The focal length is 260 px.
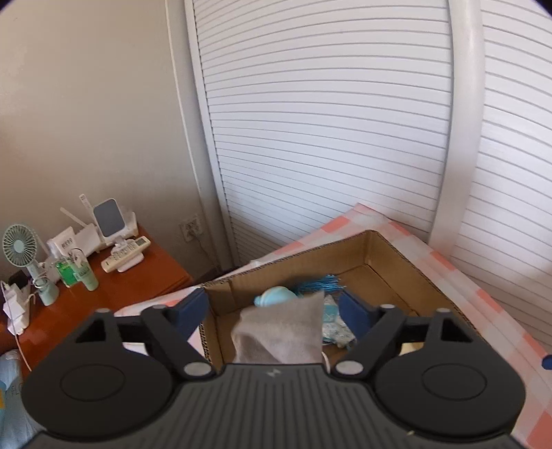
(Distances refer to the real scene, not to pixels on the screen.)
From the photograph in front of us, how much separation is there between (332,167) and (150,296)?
47.2 centimetres

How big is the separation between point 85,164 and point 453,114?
873mm

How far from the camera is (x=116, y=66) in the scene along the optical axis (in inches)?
21.54

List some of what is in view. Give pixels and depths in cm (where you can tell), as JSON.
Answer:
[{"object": "grey cloth", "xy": [280, 334], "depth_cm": 12.8}, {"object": "wooden nightstand", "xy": [138, 280], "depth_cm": 49.6}, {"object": "cardboard box", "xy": [398, 256], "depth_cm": 30.7}, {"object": "fan", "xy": [20, 249]}]

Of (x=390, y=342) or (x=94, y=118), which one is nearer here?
(x=390, y=342)

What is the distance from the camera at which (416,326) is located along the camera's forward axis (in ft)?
0.254

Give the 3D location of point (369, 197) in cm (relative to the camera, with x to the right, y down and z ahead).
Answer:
(19.9, -5.7, 52.4)

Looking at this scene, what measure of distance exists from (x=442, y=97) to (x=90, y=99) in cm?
83.8

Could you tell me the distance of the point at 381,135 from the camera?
0.438 m

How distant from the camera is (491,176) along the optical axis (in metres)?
0.289

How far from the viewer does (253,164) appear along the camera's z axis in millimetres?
746

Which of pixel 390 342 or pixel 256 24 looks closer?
pixel 390 342

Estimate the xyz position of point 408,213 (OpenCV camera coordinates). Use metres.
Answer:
(0.266, -0.024, 0.472)

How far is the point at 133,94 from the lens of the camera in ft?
2.058

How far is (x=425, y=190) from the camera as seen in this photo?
0.423 meters

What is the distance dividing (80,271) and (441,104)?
0.763 m

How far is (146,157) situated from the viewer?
0.740 metres

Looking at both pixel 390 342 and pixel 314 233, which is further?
pixel 314 233
